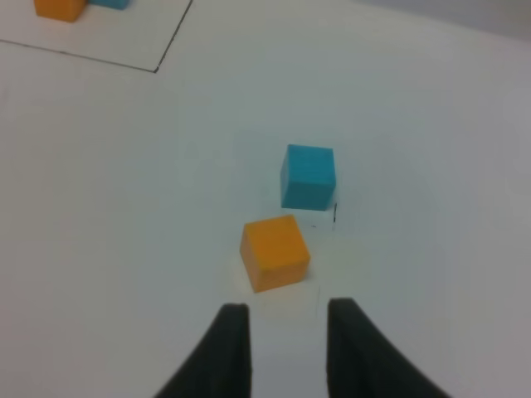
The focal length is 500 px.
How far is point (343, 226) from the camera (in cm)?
43.7
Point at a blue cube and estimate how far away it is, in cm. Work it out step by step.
Pixel: (307, 176)
Edge pixels: (306, 209), (311, 146)
Apparent size = sqrt((311 - 306)^2 + (209 - 146)^2) = 63 px
True size: about 5.5 cm
Distance from the camera = focal length * true size / apparent size = 500 * 5.5 / 63 = 43.7 cm
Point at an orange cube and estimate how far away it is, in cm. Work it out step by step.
Pixel: (274, 253)
Edge pixels: (266, 219), (283, 285)
Apparent size = sqrt((283 - 266)^2 + (285 - 219)^2) = 68 px
True size: about 5.3 cm
Distance from the camera = focal length * true size / apparent size = 500 * 5.3 / 68 = 39.0 cm
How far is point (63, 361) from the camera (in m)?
0.092
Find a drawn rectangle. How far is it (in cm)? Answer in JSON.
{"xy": [156, 70], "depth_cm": 54.0}
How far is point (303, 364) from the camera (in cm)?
35.8
